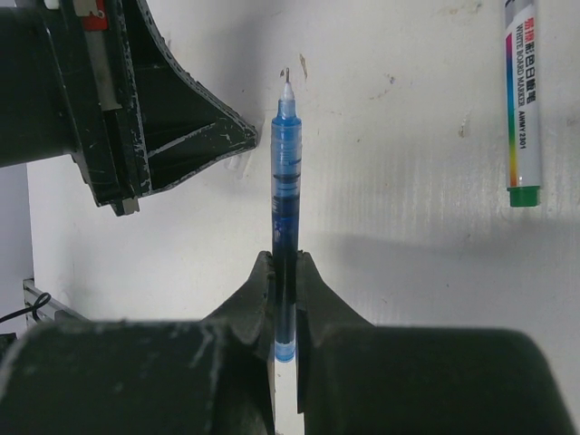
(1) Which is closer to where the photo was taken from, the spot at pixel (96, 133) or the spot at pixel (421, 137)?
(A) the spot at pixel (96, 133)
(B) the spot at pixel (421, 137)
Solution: (A)
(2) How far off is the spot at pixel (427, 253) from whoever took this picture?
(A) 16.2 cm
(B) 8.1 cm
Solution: (A)
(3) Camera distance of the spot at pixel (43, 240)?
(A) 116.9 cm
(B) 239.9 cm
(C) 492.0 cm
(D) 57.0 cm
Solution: (D)
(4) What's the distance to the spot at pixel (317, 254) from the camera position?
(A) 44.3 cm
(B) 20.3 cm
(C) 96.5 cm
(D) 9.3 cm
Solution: (B)
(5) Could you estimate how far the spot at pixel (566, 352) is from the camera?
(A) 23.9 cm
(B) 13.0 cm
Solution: (B)
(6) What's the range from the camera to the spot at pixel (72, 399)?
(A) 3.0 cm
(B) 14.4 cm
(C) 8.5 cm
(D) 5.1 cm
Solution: (A)
